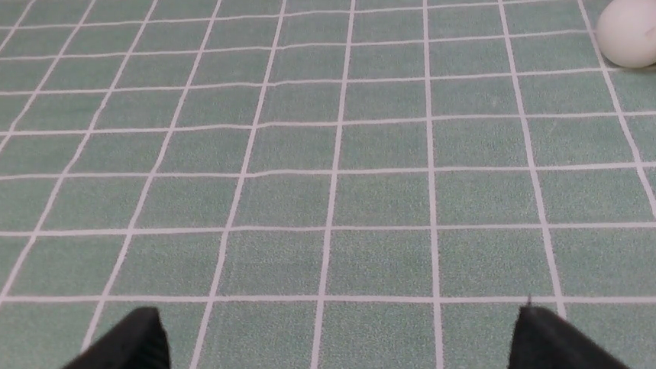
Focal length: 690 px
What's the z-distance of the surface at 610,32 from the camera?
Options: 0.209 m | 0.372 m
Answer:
0.372 m
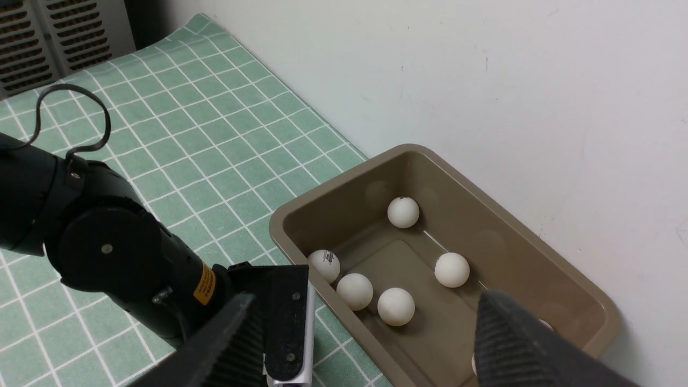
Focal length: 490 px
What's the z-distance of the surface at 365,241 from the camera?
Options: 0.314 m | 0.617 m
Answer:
0.617 m
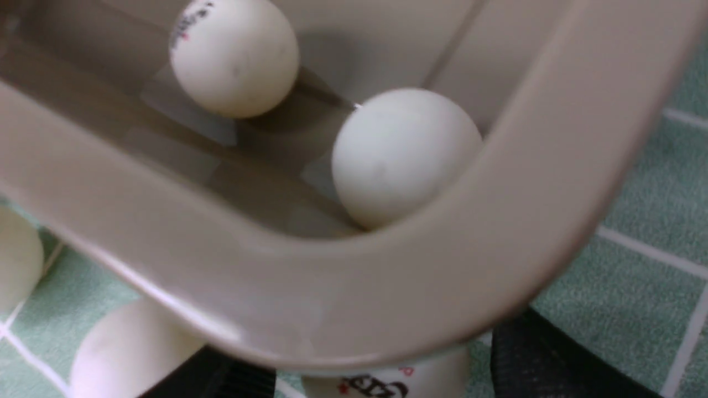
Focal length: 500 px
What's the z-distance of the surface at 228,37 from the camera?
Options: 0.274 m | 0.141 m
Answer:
0.141 m
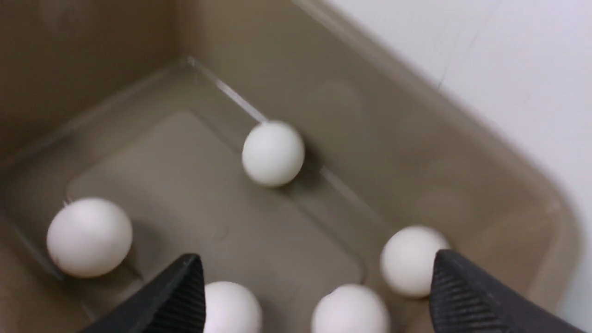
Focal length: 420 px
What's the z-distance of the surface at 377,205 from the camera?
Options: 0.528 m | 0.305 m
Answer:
0.305 m
